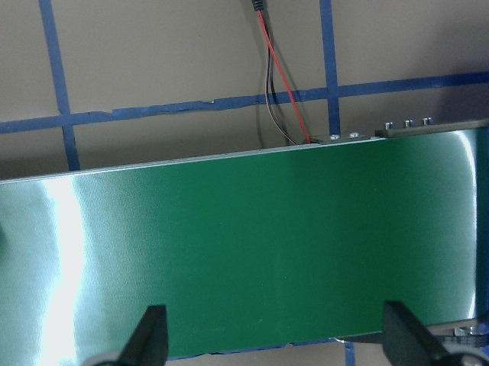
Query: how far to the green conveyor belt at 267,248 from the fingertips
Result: around 10.1 cm
